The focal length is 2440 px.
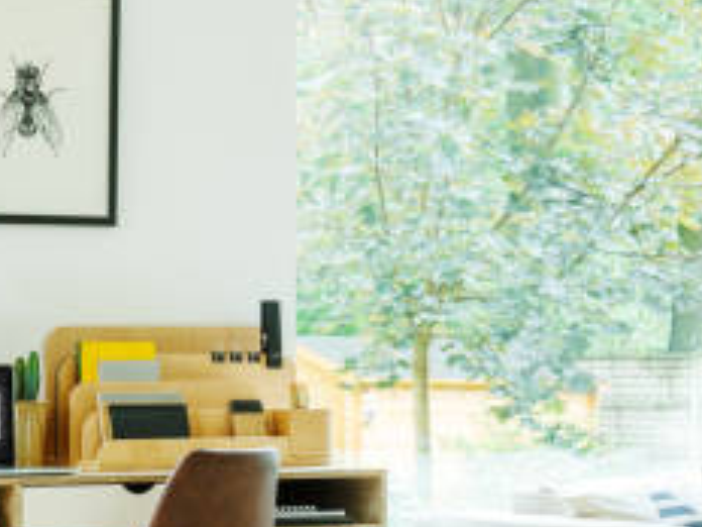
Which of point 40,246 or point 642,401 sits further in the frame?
point 642,401

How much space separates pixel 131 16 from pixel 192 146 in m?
0.31

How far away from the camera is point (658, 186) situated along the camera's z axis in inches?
245

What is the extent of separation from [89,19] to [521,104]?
1.29 m

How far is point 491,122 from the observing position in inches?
237

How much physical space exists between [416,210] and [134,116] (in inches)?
35.5

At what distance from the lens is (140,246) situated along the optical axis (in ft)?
17.3

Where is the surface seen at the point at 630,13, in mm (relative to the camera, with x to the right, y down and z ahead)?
(699, -623, 6202)

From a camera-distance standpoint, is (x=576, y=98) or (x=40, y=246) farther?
(x=576, y=98)

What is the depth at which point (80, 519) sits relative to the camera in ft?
15.2

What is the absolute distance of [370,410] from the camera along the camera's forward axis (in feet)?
19.1

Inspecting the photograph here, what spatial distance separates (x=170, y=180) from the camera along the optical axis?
5.32m

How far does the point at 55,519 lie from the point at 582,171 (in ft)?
6.61

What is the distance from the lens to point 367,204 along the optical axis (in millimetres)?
5871

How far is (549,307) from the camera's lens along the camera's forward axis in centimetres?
605

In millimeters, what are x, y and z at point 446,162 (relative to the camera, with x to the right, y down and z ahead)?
(230, -245, 5958)

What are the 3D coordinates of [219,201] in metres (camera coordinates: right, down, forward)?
(-0.29, -0.14, 5.37)

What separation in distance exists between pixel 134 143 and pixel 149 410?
70 centimetres

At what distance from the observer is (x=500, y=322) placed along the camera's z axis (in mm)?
5990

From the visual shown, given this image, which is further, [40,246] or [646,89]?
[646,89]

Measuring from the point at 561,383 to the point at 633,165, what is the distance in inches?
23.1
